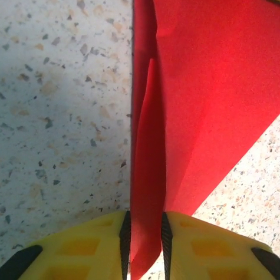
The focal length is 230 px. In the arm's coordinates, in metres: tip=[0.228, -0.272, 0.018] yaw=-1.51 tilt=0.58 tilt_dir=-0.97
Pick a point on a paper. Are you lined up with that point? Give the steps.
Paper: pixel (148, 174)
Where the gripper would land: (137, 213)
Gap right in the picture ≈ 0.005 m
Gap up in the picture ≈ 0.018 m
Picture right, in the arm's axes = (cos(yaw), sin(yaw)) = (cos(-1.51), sin(-1.51)) = (0.061, -0.998)
Picture up, in the arm's axes = (-sin(yaw), cos(yaw)) = (0.998, 0.061)
Move = gap right × picture right + gap up × picture up = 0.005 × (0.061, -0.998) + 0.018 × (0.998, 0.061) = (0.018, -0.004) m
Target = tip + move = (0.228, -0.272) + (0.018, -0.004) = (0.246, -0.276) m
Length of the move = √(0.018² + (-0.004)²) = 0.018 m
Lined up (within 0.02 m)? 0.018 < 0.02, so yes
